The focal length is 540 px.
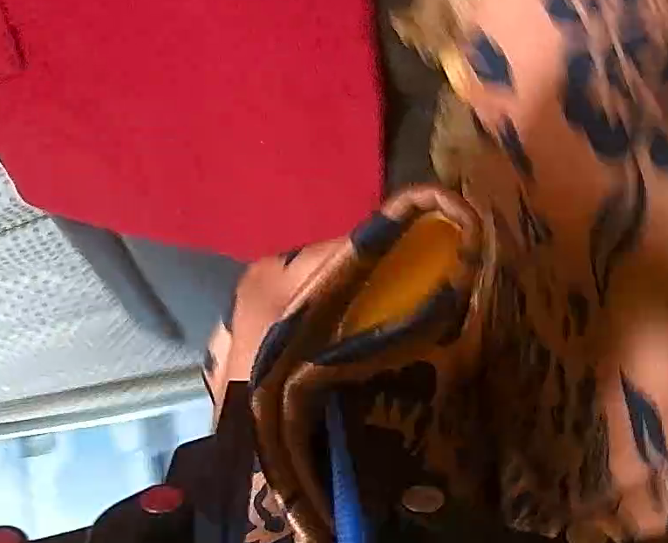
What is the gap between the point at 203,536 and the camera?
0.077m

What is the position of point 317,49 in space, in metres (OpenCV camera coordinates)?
(-0.007, -0.125, 0.286)

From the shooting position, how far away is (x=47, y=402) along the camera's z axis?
4.659 ft

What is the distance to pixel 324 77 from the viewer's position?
0.993 feet

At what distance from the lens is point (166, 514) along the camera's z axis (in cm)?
7.5

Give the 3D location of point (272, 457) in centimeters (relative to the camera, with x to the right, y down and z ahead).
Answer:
(-1.1, 3.6, 10.0)

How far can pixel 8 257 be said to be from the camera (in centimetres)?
97.9

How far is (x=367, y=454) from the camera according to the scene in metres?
0.091

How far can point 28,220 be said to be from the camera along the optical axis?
92.6 cm

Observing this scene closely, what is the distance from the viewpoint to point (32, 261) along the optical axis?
1.002 m

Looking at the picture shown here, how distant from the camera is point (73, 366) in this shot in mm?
1310
